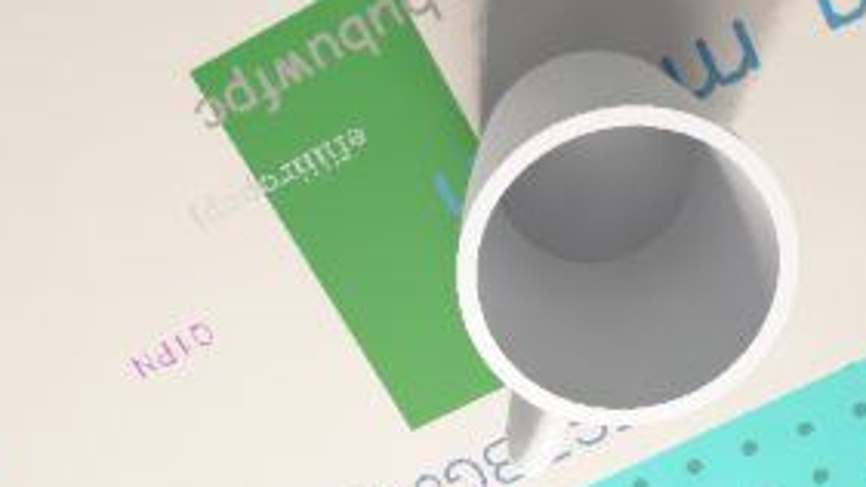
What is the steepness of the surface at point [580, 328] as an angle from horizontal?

approximately 86°

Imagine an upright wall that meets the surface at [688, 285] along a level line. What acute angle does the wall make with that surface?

approximately 5°

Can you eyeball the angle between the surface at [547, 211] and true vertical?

approximately 90°

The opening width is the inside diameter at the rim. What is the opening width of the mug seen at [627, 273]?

approximately 8 cm

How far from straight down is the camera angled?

approximately 20°

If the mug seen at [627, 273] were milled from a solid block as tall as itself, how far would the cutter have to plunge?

approximately 10 cm

